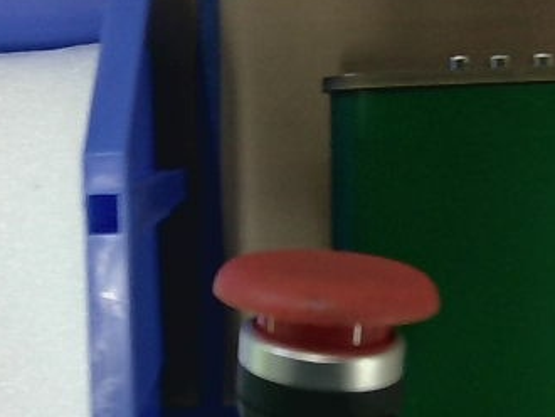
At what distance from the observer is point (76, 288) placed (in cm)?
31.3

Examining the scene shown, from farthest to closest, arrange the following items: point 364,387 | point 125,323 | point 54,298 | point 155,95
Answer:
1. point 155,95
2. point 54,298
3. point 125,323
4. point 364,387

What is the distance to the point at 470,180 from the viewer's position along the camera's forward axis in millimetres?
271

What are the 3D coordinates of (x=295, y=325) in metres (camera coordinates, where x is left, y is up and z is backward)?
(-0.003, -0.021, -0.140)

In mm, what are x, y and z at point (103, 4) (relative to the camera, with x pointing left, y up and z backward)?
(63, 74, -282)

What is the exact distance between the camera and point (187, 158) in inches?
13.23

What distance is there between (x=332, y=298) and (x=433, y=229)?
0.462 ft

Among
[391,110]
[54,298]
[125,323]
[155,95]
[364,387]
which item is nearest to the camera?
[364,387]

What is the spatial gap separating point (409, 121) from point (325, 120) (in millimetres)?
72

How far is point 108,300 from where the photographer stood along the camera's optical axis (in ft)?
0.674

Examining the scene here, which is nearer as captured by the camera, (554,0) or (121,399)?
(121,399)

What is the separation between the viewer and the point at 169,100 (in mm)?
334

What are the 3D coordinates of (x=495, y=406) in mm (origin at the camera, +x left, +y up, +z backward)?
(-77, -70, -278)

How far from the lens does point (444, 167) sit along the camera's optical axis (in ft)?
0.885

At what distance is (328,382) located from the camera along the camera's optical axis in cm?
13.5

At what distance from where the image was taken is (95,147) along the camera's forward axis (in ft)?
0.667

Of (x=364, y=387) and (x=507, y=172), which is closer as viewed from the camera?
(x=364, y=387)

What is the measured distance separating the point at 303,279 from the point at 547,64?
0.230 m

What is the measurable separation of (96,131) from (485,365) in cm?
15.9

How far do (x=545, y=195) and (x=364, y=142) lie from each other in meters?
0.065

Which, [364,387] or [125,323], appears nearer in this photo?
[364,387]

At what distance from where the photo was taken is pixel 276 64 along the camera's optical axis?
333 millimetres

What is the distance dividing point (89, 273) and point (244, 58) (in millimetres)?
155
